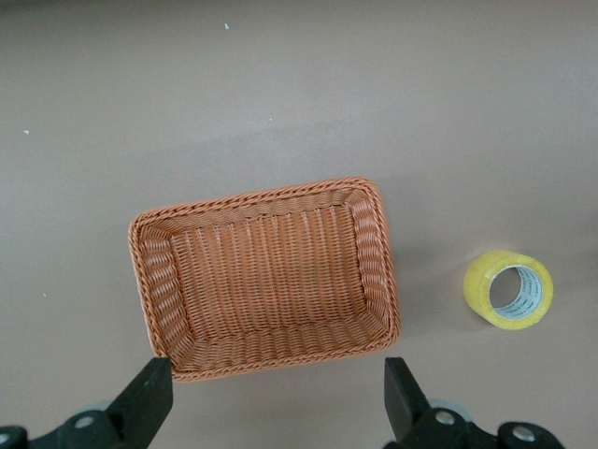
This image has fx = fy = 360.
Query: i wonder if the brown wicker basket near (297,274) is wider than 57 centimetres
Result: No.
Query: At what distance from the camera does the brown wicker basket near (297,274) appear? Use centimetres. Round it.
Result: That's 54 centimetres.
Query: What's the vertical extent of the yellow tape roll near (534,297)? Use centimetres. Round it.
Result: Its top is 4 centimetres up.
